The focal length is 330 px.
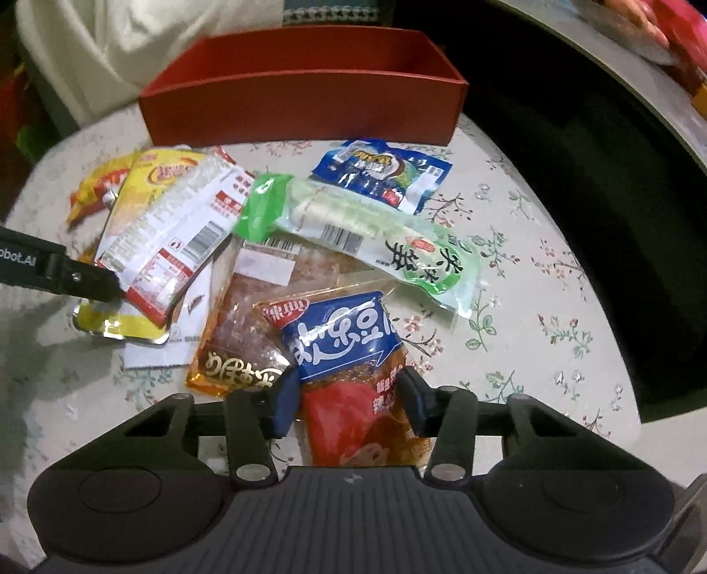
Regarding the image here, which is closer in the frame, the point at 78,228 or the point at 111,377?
the point at 111,377

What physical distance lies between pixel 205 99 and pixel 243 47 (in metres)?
0.180

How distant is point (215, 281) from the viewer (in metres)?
0.195

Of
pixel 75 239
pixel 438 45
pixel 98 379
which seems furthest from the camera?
pixel 438 45

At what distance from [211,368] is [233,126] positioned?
8.23 inches

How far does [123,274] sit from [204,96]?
0.165 m

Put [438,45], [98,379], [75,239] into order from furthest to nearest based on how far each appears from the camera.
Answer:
[438,45] → [75,239] → [98,379]

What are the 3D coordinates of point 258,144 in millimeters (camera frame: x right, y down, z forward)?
(-86, -139, 267)

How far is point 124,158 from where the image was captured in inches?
9.66

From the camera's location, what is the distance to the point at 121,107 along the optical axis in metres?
0.328

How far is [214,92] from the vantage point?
0.710ft

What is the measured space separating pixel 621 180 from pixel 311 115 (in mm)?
263

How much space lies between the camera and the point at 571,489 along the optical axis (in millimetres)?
44

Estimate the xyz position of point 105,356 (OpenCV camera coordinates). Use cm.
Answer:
(-16.7, 3.9, 17.3)

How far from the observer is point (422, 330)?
0.652 ft

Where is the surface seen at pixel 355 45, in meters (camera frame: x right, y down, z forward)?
(0.002, -0.322, 0.329)

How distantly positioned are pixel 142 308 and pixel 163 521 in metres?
0.162

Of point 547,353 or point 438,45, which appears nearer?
point 547,353

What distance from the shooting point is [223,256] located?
0.204 m

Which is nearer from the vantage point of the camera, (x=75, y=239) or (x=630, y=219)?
(x=630, y=219)

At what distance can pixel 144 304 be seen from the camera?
16.5cm

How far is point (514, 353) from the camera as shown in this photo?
0.643 ft

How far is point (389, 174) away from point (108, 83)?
0.403 m
